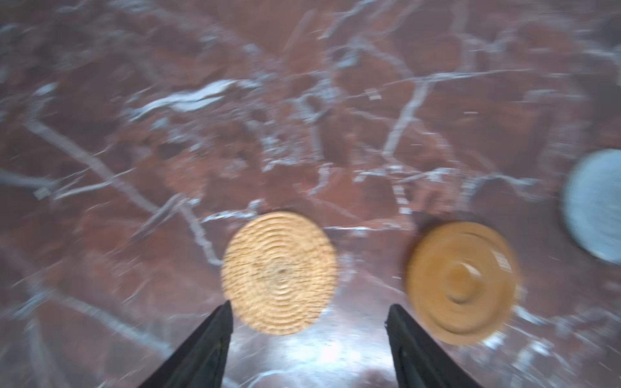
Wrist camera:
Q1. For alignment with the smooth brown coaster at (462, 267), is a left correction of the hand required?
A1. No.

Q2. The rattan coaster at (279, 268), left or right of the fingertips, and how much, in cm?
A2. For the rattan coaster at (279, 268): 2.6cm left.

Q3. i need the depth for the rattan coaster at (279, 268)
Report lengths in cm.
A3. Maybe 20.5cm.

Q4. Please estimate how far the smooth brown coaster at (462, 267) lies ahead of the gripper tips along its pointing axis. Report lengths in cm.
A4. Around 9.4cm to go.

